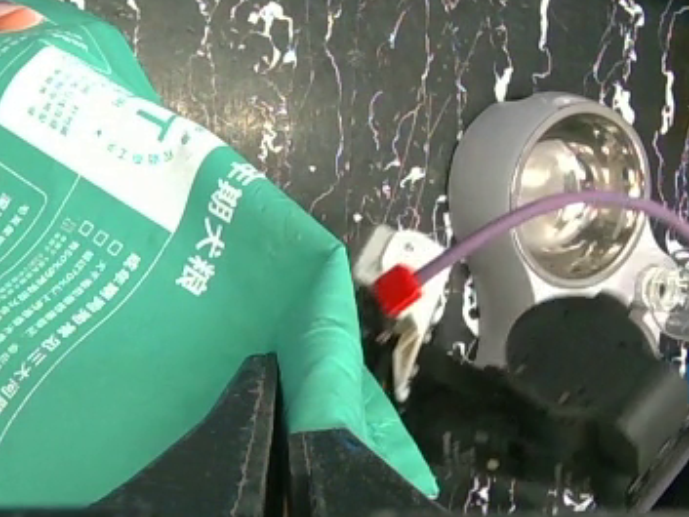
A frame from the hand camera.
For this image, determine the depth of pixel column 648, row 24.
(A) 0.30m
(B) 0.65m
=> B
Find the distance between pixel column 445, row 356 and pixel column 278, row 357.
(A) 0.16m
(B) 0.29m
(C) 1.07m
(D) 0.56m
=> B
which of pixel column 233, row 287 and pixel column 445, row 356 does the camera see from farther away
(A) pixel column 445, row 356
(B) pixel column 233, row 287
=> A
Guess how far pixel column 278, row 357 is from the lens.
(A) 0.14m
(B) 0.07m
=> A
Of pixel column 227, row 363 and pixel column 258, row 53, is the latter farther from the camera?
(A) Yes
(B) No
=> A
